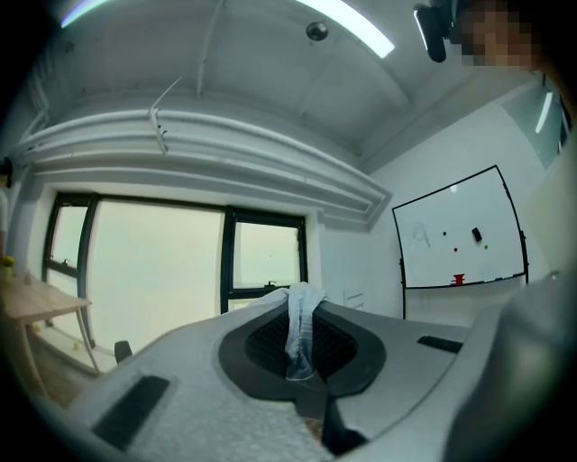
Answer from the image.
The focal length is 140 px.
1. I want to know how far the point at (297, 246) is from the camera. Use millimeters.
around 1634 mm
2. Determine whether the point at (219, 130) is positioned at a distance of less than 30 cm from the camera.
no
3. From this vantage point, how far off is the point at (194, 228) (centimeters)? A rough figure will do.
around 116 cm
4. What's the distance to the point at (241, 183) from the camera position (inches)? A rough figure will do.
around 46 in
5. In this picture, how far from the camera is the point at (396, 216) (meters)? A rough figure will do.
around 1.28 m
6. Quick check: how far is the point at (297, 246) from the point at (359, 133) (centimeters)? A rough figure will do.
around 218 cm
